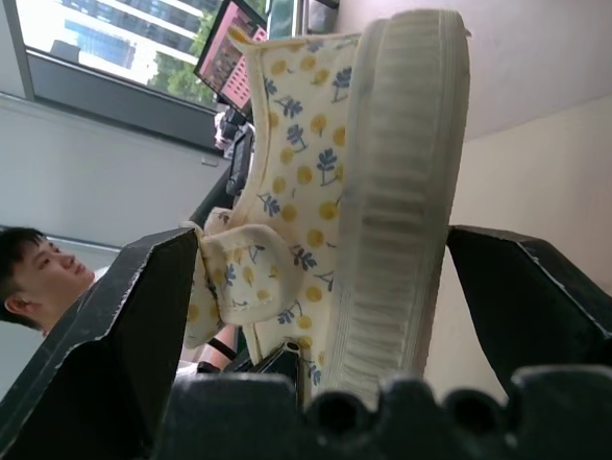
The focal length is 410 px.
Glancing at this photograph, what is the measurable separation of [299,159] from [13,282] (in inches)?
37.74

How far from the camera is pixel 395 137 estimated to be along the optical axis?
0.315ft

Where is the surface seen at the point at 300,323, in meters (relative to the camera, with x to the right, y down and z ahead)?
(-0.002, 0.032, 0.140)

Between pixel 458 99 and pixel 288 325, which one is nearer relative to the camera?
pixel 458 99

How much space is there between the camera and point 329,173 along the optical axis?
12.2cm

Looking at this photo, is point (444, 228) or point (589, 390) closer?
point (589, 390)

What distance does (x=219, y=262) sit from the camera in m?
0.14

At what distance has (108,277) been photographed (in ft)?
0.22

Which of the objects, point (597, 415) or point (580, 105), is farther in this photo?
point (580, 105)

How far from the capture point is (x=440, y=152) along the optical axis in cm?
9.4

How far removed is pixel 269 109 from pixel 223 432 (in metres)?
0.11

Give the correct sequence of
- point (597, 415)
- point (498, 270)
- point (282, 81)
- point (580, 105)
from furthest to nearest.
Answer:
point (580, 105) > point (282, 81) > point (498, 270) > point (597, 415)

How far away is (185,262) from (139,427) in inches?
1.47

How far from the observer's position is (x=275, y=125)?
0.13 meters

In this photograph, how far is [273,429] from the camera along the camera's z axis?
0.05m

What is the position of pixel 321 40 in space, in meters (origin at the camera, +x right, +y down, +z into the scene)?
(0.005, -0.058, 0.124)

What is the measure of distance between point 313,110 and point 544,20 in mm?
213

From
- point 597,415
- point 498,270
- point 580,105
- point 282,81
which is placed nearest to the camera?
point 597,415

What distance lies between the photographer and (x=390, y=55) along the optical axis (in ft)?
0.33

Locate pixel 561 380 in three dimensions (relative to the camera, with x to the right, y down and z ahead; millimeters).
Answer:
(33, 20, 55)

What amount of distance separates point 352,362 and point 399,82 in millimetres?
71

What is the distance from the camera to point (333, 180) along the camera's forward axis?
0.12 meters
